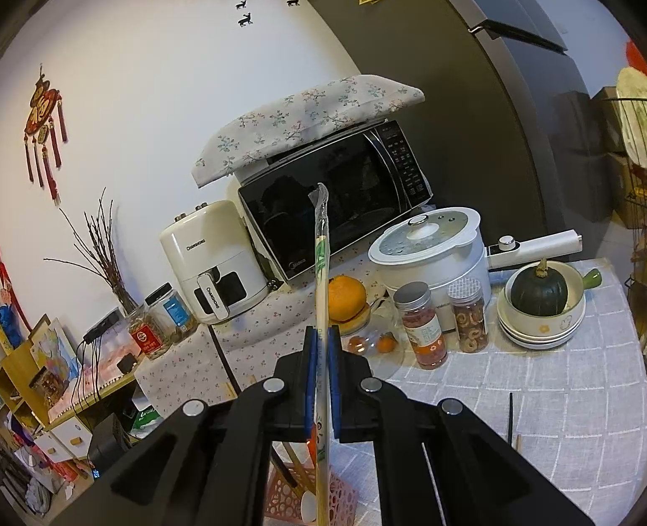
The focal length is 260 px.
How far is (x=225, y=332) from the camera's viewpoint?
620mm

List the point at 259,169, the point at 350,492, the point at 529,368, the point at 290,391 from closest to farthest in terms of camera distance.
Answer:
the point at 290,391 → the point at 350,492 → the point at 529,368 → the point at 259,169

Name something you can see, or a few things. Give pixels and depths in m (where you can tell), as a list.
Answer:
- checked tablecloth (558, 391)
- dark green squash (537, 289): 0.274 m
- orange (346, 297): 0.405 m

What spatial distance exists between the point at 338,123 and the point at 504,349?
1.889ft

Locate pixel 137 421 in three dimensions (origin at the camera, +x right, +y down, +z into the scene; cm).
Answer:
(-65.5, 54.9, 59.8)

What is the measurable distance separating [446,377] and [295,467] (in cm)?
27.2

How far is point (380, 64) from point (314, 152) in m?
0.524

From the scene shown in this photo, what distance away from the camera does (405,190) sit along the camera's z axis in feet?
2.057

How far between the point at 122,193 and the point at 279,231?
68.5cm

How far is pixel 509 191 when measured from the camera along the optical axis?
0.555 metres

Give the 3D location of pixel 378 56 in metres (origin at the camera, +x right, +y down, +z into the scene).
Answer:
(0.193, -0.729, 0.680)

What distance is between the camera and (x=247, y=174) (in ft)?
1.738

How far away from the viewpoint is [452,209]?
496mm

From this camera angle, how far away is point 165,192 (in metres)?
0.764

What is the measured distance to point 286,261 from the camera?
588mm

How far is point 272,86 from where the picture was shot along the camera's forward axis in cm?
78.1

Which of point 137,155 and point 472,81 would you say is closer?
point 472,81

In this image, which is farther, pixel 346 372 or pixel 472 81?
pixel 472 81
